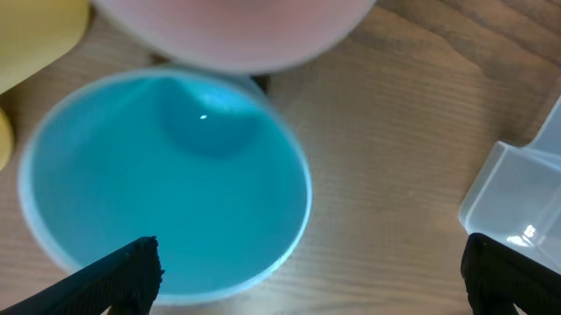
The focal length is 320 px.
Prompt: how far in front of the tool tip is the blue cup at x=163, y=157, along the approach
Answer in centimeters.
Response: 6.2 centimetres

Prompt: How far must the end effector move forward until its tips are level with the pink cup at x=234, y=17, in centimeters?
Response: 9.1 centimetres

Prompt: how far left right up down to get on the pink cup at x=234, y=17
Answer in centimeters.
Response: left: 3.3 centimetres, then up: 5.8 centimetres

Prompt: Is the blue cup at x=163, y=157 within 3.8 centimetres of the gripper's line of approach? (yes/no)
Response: no

